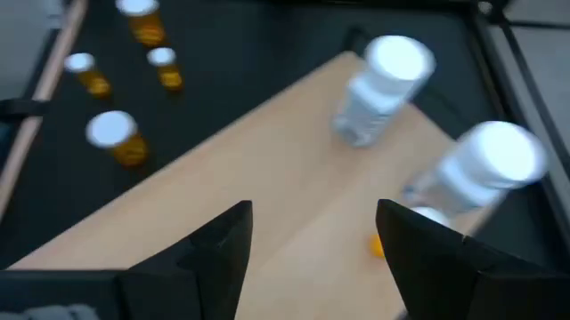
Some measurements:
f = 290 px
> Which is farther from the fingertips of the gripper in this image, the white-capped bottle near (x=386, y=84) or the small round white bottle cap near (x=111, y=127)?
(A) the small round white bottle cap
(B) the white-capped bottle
A
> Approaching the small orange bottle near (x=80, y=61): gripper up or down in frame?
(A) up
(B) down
A
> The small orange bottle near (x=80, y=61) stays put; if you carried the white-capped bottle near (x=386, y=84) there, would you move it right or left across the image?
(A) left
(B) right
A
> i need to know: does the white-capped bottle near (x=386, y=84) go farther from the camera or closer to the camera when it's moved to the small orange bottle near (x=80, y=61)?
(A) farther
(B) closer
A
